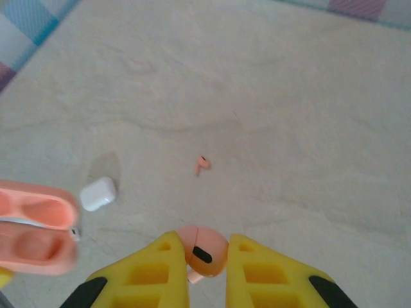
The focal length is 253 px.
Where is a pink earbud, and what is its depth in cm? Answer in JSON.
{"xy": [206, 256], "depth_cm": 8.3}
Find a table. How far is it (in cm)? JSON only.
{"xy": [302, 96], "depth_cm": 41.0}
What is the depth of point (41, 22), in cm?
63.6
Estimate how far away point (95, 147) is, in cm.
46.5
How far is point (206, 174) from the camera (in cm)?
40.0
